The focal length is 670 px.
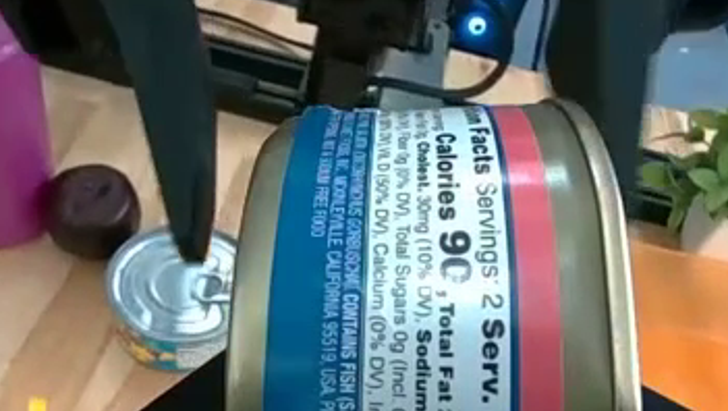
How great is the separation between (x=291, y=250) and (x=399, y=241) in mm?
12

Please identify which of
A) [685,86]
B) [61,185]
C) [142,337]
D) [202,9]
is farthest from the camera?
[685,86]

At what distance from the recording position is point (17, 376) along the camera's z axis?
13.58 inches

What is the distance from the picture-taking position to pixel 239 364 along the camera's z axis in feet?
0.241

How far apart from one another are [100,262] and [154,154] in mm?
318

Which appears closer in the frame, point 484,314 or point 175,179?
point 484,314

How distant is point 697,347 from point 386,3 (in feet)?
1.286

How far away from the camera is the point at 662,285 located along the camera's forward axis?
0.466 m

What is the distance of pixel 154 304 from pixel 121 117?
0.680ft

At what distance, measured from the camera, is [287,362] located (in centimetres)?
7.2

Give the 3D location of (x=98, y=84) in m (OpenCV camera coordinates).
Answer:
(-0.211, -0.096, 0.537)

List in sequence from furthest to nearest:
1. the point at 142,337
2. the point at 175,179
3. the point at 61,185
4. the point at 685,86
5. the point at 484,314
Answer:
the point at 685,86
the point at 61,185
the point at 142,337
the point at 175,179
the point at 484,314

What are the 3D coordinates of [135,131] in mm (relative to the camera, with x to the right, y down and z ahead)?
(-172, -55, 506)

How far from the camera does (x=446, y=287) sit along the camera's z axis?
0.242ft

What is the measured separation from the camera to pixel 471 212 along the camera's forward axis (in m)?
0.078

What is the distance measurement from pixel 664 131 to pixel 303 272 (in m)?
0.638

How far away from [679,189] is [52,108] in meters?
0.461

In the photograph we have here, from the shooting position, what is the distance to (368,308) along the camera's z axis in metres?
0.073

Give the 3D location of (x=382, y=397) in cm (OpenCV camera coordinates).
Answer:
(0.2, 2.0, 7.1)

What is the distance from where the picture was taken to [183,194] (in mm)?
118

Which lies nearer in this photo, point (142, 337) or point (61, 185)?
point (142, 337)

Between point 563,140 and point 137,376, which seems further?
point 137,376

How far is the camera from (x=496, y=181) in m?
0.081
